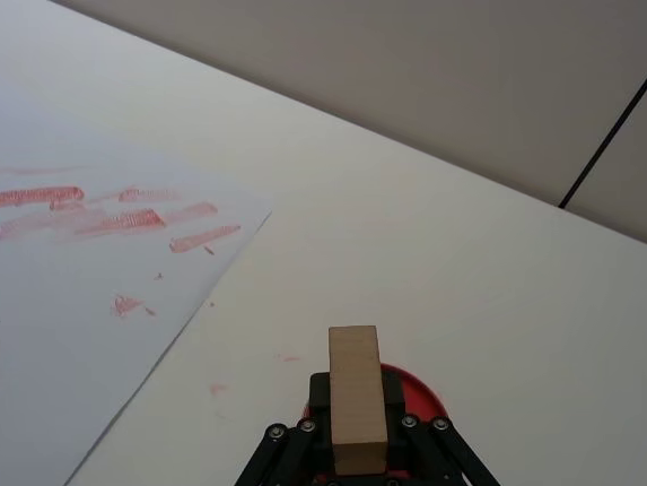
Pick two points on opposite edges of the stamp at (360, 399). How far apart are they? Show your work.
Real size ≈ 1.7 cm
Edge pixels: (329, 401), (382, 399)
Size in pixels = √((382 - 329)² + (401 - 399)²) = 53 px
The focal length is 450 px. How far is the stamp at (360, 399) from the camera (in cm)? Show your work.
Distance = focal length · real size / size in pixels = 450 · 1.7 / 53 = 14.4 cm
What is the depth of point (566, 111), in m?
0.34
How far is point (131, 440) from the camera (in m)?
0.18
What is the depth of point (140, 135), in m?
0.30
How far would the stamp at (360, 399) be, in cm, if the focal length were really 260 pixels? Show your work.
Distance = focal length · real size / size in pixels = 260 · 1.7 / 53 = 8.3 cm
